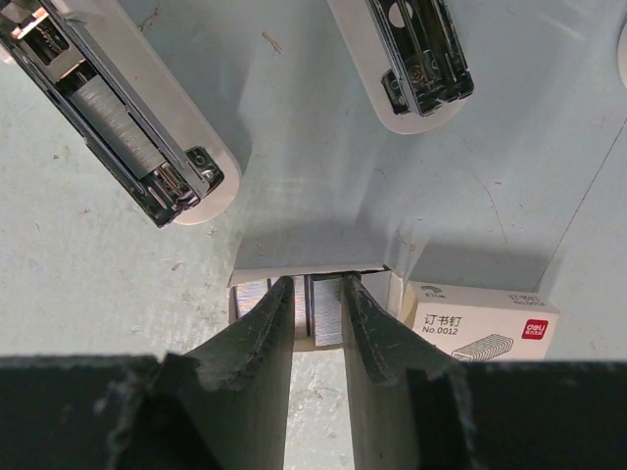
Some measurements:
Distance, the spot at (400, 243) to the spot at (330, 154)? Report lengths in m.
That's roughly 0.042 m.

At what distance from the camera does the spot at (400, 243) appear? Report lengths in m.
The depth is 0.154 m.

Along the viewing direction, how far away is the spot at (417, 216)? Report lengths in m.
0.150 m or so.

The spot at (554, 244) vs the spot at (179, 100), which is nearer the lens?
The spot at (179, 100), by the look of it.

